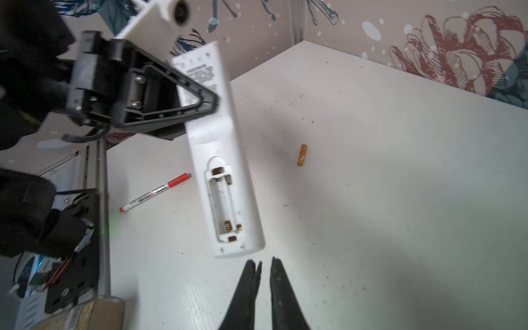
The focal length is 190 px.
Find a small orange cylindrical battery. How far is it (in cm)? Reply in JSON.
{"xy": [303, 147], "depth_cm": 35.5}
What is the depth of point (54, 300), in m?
0.28
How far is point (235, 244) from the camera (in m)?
0.16
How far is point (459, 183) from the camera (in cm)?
26.5
